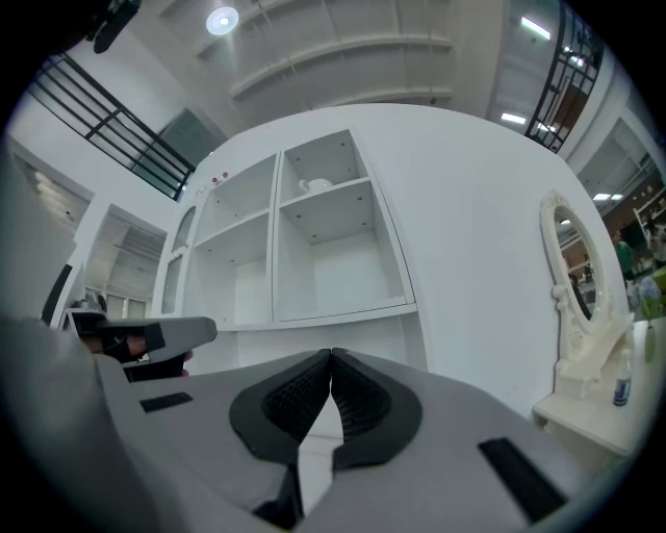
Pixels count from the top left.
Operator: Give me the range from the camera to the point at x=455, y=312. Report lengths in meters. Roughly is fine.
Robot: 0.41 m
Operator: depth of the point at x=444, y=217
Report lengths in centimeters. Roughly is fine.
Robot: 52 cm
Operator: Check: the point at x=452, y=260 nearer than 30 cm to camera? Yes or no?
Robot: no
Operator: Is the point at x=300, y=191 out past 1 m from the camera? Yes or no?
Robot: no
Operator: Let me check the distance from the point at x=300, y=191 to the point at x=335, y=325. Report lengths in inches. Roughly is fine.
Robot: 22 in
